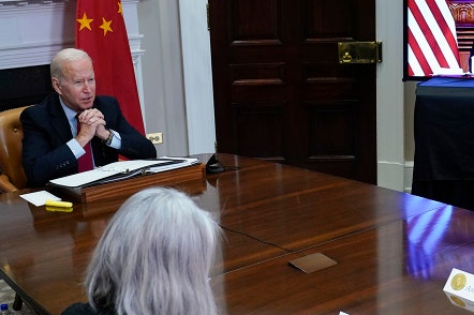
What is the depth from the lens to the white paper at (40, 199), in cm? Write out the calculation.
Edges: (19, 195), (61, 200)
Physical size parallel to the image plane ≈ 15.2 cm
Apparent size = sqrt((61 - 19)^2 + (200 - 195)^2) = 42 px
Focal length ≈ 820 px
Depth = focal length * physical size / apparent size = 820 * 15.2 / 42 = 296.8 cm
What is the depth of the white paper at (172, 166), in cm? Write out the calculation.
Edges: (145, 170), (198, 160)
Physical size parallel to the image plane ≈ 20.8 cm
Apparent size = sqrt((198 - 145)^2 + (170 - 160)^2) = 54 px
Depth = focal length * physical size / apparent size = 820 * 20.8 / 54 = 315.9 cm
